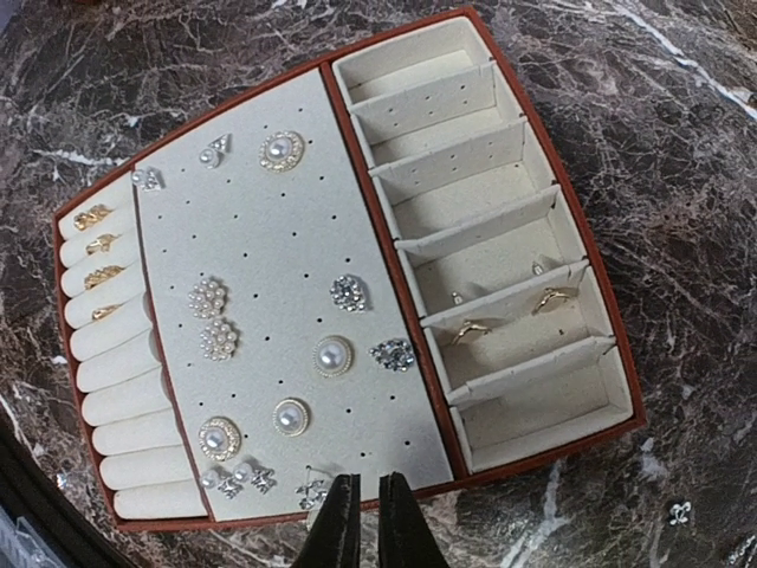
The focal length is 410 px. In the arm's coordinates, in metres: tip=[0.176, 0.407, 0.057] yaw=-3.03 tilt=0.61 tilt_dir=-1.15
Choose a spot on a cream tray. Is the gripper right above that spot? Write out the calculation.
Cream tray: at (374, 227)
Spot straight below the gripper: (382, 468)
Error right in the picture ≈ -0.002 m
Error up in the picture ≈ 0.073 m
Picture right, in the arm's axes = (cos(yaw), sin(yaw)) = (cos(-3.03), sin(-3.03)) = (-0.994, -0.111)
Picture up, in the arm's axes = (-sin(yaw), cos(yaw)) = (0.111, -0.994)
Move = error right · picture right + error up · picture up = -0.002 · (-0.994, -0.111) + 0.073 · (0.111, -0.994) = (0.010, -0.072) m
Target = tip + move = (0.176, 0.407) + (0.010, -0.072) = (0.186, 0.335) m
Length of the move = √(0.010² + (-0.072)²) = 0.073 m
Lined up (within 0.02 m)? 0.073 ≥ 0.02, so no
